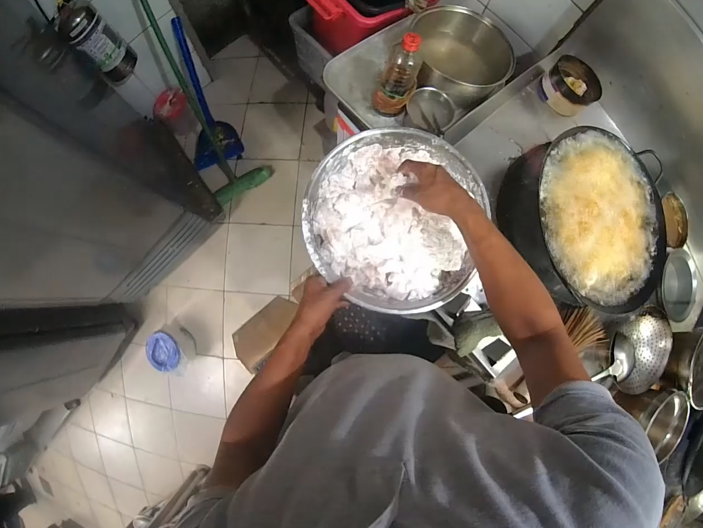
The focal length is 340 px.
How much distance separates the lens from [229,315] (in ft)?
4.67

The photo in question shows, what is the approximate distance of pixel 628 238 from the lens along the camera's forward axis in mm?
602

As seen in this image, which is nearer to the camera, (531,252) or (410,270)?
(410,270)

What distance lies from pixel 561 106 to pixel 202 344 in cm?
159.8

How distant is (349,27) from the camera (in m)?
0.90

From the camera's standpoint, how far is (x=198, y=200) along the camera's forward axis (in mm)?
1264

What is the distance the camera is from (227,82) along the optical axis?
1.39 meters

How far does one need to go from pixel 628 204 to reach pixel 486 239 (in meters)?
0.50

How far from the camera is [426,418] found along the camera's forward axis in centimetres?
32.0

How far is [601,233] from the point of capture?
0.60 meters

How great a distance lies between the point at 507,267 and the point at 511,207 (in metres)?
0.39

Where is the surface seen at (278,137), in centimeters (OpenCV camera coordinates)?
(-34.2, -56.9, 146.5)

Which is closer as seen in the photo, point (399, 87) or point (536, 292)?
point (536, 292)

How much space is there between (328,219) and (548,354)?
0.43m

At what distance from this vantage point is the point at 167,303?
1.39 meters

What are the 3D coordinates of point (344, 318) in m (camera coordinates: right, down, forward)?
(-0.033, 0.235, 1.458)

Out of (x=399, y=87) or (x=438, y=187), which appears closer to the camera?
(x=438, y=187)

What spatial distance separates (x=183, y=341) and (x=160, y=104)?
39.35 inches

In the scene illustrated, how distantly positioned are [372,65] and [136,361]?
1.55 m

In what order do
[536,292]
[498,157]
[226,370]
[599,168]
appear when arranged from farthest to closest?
1. [226,370]
2. [498,157]
3. [599,168]
4. [536,292]

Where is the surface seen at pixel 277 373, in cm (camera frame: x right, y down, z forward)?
(-11.5, 16.6, 49.5)

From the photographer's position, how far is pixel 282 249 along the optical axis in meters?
1.45

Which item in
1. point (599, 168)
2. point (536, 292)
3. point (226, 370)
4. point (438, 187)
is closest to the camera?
point (536, 292)
